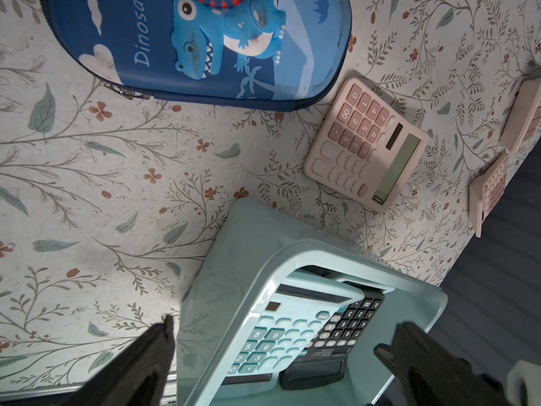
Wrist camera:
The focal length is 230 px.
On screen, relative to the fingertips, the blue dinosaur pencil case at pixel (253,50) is higher.
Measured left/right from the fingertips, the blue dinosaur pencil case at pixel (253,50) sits 21 millimeters left.
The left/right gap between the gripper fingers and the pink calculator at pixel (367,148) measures 113 millimeters right.
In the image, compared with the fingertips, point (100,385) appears lower.
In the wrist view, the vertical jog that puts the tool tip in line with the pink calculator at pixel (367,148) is 8 millimeters up.
